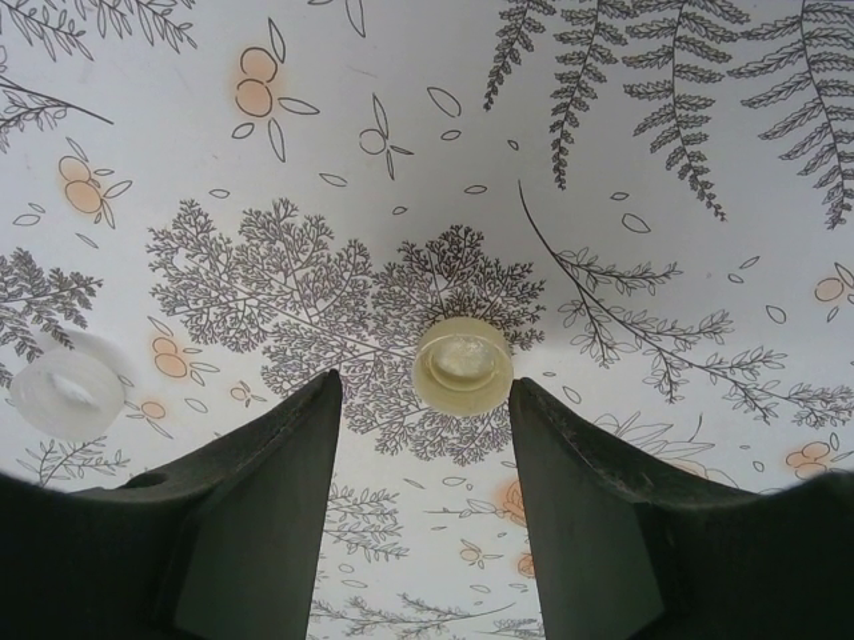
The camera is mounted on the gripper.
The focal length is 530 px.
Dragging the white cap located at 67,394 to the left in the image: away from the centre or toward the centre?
away from the centre
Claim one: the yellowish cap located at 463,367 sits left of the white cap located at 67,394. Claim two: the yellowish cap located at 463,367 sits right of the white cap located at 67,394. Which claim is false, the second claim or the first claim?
the first claim
